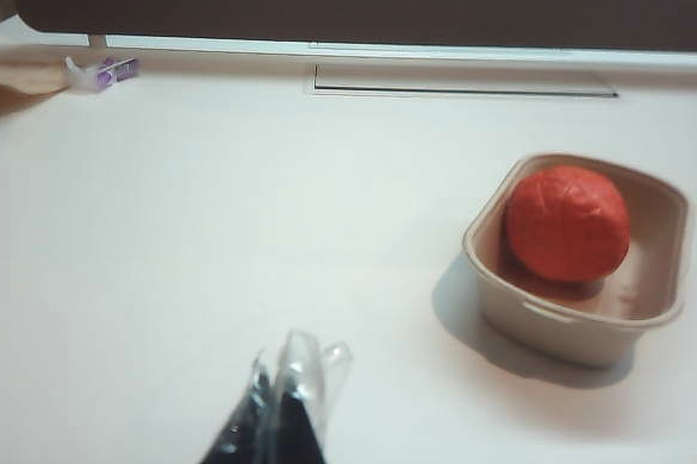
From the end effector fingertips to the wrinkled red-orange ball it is 27.2 centimetres.
